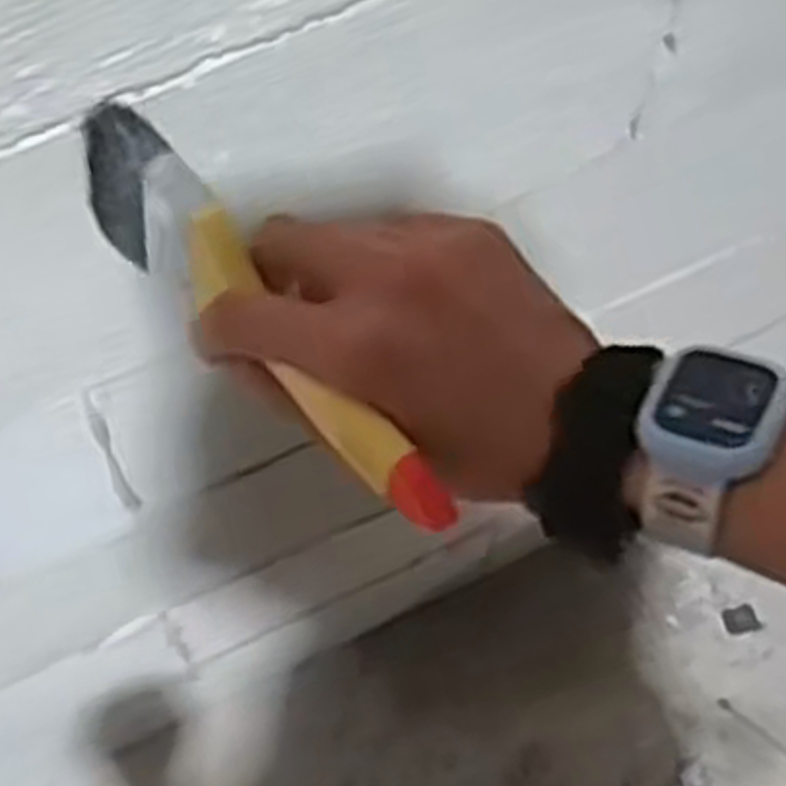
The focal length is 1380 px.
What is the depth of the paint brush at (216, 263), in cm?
45.4
